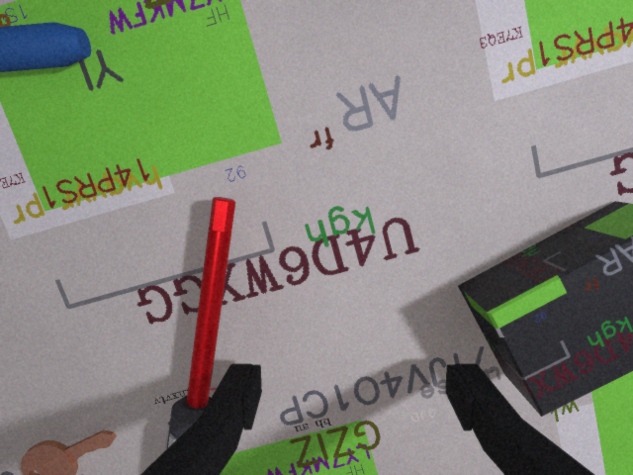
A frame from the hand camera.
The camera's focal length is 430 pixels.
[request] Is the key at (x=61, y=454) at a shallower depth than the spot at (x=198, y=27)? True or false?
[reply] False.
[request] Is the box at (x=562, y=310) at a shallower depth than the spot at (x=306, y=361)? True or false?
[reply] True.
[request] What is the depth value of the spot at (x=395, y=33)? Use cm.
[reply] Roughly 14 cm.
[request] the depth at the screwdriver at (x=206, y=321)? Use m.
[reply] Roughly 0.14 m.
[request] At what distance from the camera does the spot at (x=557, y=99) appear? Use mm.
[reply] Roughly 141 mm.
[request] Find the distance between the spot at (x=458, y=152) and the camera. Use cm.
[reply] Roughly 14 cm.
